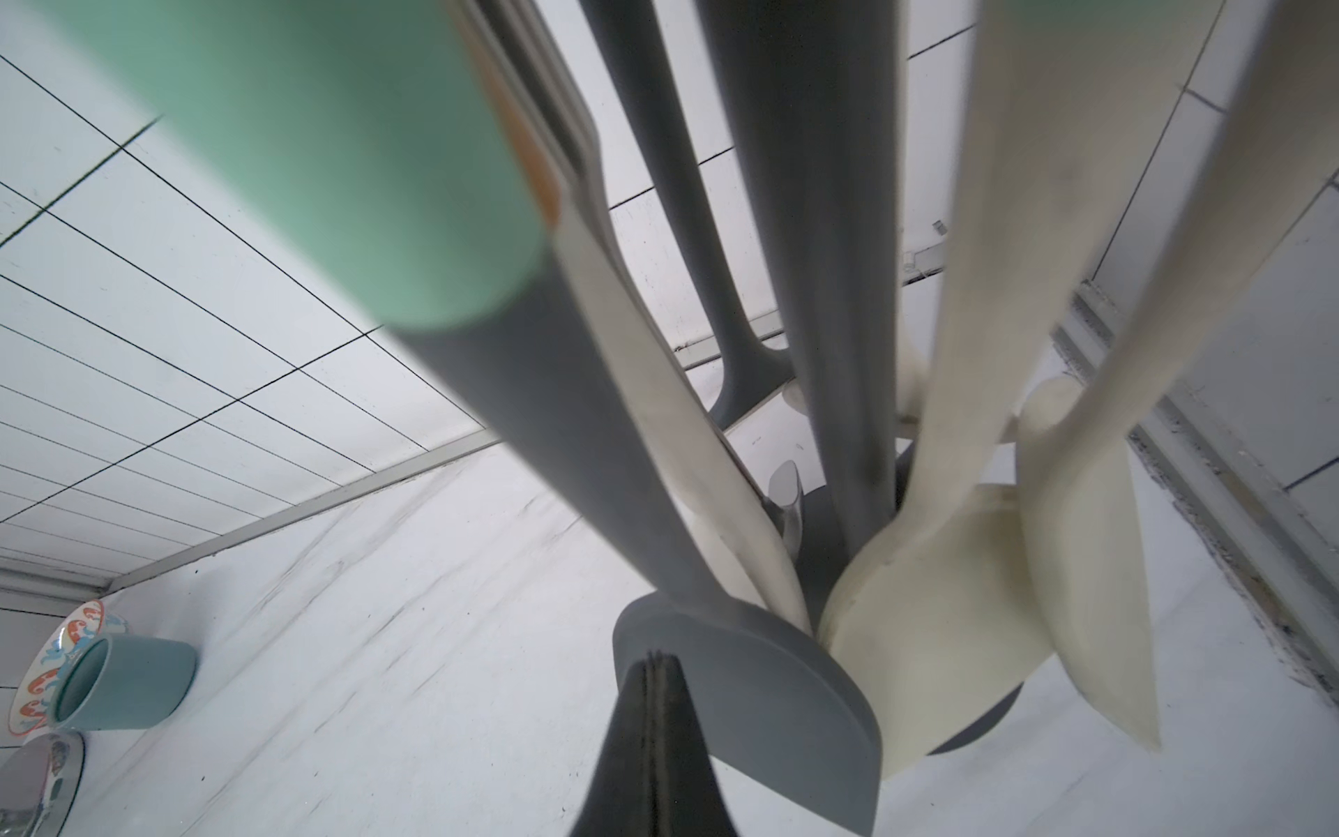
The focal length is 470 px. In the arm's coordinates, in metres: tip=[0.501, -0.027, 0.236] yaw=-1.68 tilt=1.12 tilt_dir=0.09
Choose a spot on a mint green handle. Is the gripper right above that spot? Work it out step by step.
Mint green handle: pixel (328, 97)
Where the gripper would land: (797, 746)
Error right in the image ≈ 0.013 m, ignoring height (the point only appears left of the landing spot because of the viewpoint)
Error up in the image ≈ 0.023 m
Image right, in the arm's axes = (cos(yaw), sin(yaw)) = (cos(-1.68), sin(-1.68)) = (-0.109, -0.994)
Image up, in the arm's axes = (-sin(yaw), cos(yaw)) = (0.994, -0.109)
Move = error right × image right + error up × image up = 0.013 × (-0.109, -0.994) + 0.023 × (0.994, -0.109) = (0.021, -0.015) m
Target = tip + move = (0.501, -0.027) + (0.021, -0.015) = (0.522, -0.042) m
Distance to move = √(0.021² + (-0.015)²) = 0.026 m
Lined up (within 0.02 m)? 0.026 ≥ 0.02, so no
